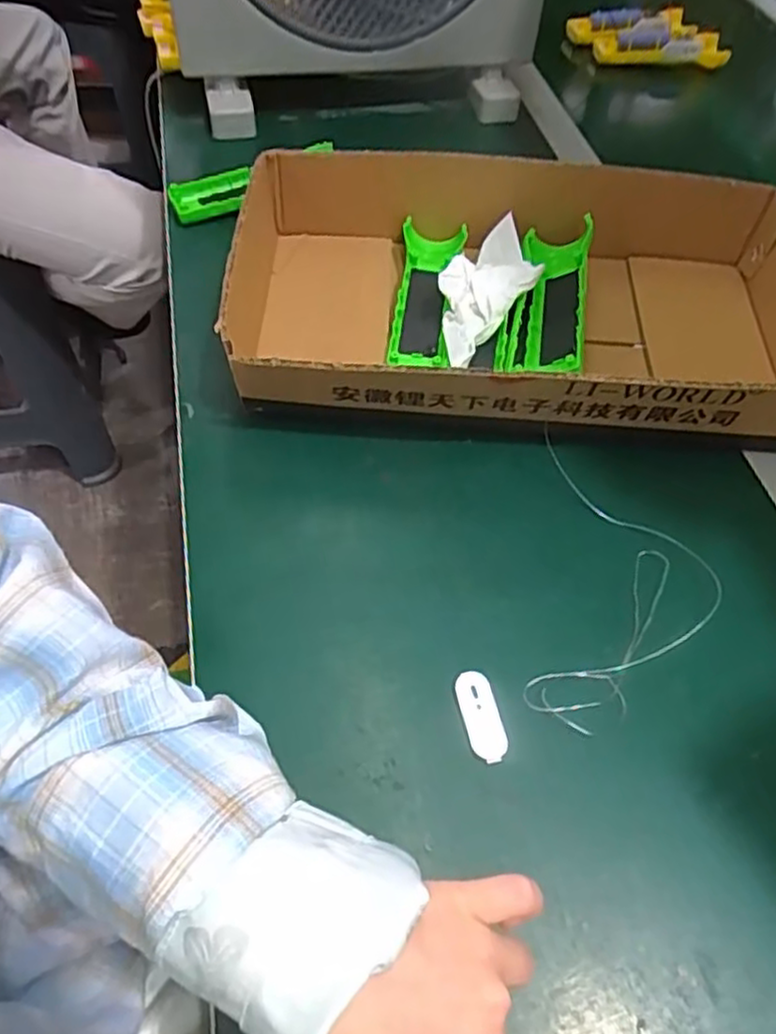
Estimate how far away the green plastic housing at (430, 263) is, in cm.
55.8
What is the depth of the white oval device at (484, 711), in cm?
39.0
